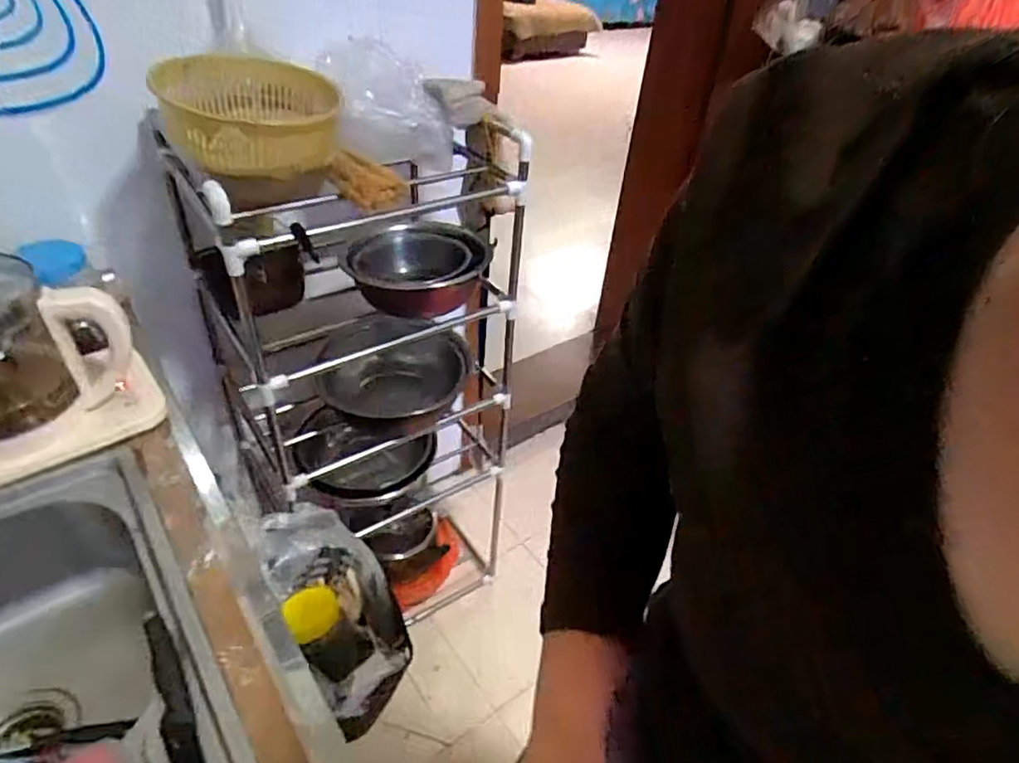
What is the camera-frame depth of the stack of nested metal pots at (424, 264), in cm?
96.2
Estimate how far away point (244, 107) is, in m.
0.68
